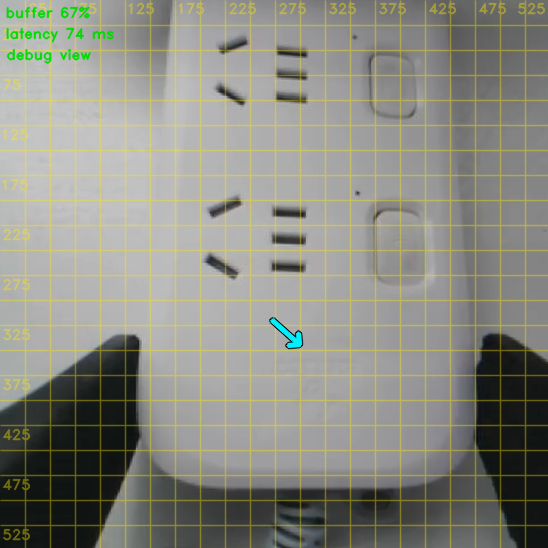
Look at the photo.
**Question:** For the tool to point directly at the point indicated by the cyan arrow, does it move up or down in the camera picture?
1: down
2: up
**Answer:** 2

